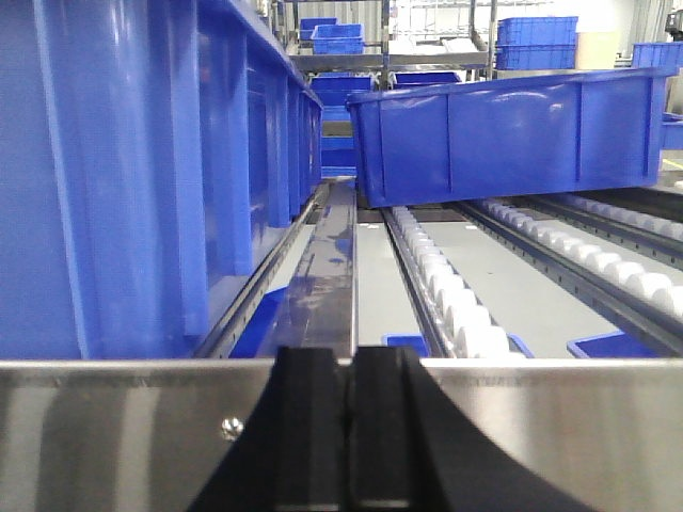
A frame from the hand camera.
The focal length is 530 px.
I want to know how far the surface at column 521, row 417 is from the camera. In m, please. Round it. Answer: Maybe 0.18 m.
Work out how far the tall blue bin at column 140, row 172 is from the steel rail at column 129, row 428. In m, please. Round it. Answer: ~0.09 m
Looking at this photo, is the steel rail at column 129, row 428 or the surface at column 285, row 113 farther from where the picture was taken? Answer: the surface at column 285, row 113
